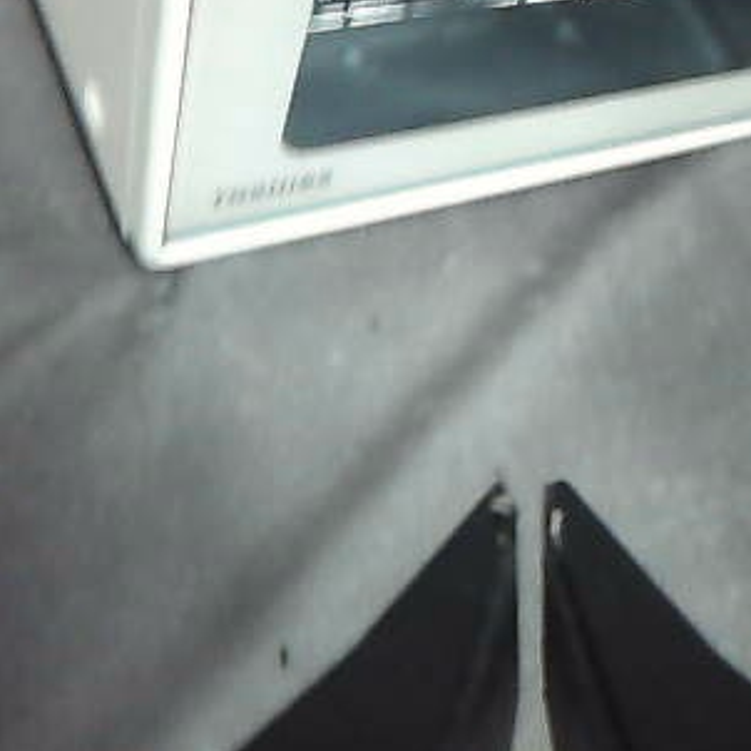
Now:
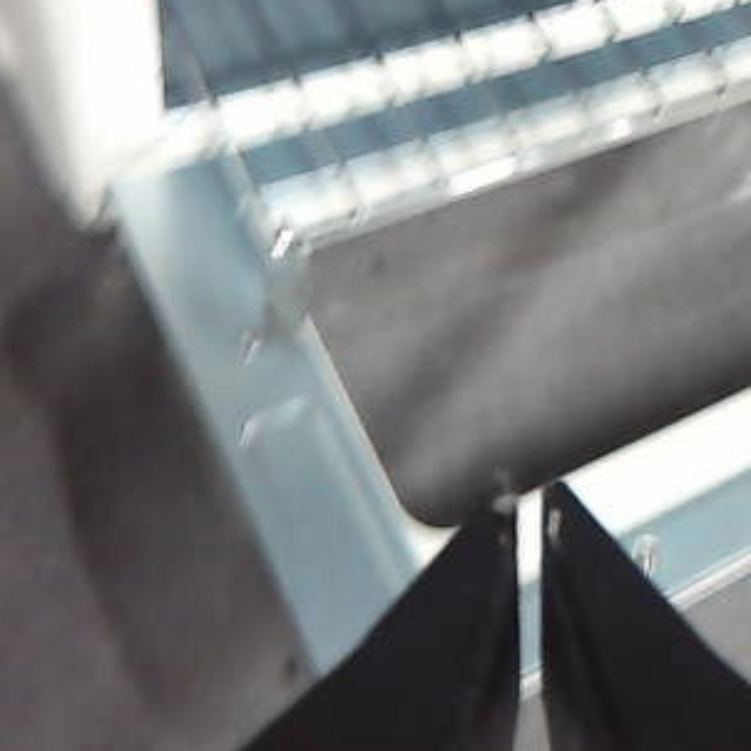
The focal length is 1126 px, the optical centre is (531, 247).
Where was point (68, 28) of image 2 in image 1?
[170, 106]
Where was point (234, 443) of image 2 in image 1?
[256, 455]
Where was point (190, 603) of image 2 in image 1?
[202, 592]
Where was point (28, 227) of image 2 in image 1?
[83, 268]
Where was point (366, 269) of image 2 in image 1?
[365, 325]
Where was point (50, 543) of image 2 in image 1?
[88, 533]
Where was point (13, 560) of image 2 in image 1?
[56, 545]
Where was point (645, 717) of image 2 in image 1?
on the gripper
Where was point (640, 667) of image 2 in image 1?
on the gripper
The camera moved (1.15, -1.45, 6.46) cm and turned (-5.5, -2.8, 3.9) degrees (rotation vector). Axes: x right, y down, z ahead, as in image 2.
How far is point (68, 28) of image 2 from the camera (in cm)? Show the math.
In image 1: (170, 106)
Lens distortion: small
With the camera's turn undone = (170, 106) rotated by (5.5, 2.8, -3.9) degrees = (212, 21)
Disparity in x = 212 - 68 = 144 px
Pixels from centre = 212 - 531 = -319 px
Depth = (focal length * move right - pixels from centre * move ahead) / disparity = (1126 * 1.15 - (-319) * 6.46) / 144 = (1294.9 - (-2060.74)) / 144 = 3355.64 / 144 = 23.3 cm
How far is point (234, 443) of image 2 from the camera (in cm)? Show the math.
In image 1: (256, 455)
Lens distortion: small
With the camera's turn undone = (256, 455) rotated by (5.5, 2.8, -3.9) degrees = (328, 359)
Disparity in x = 328 - 234 = 94 px
Pixels from centre = 328 - 531 = -203 px
Depth = (focal length * move right - pixels from centre * move ahead) / disparity = (1126 * 1.15 - (-203) * 6.46) / 94 = (1294.9 - (-1311.38)) / 94 = 2606.28 / 94 = 27.7 cm
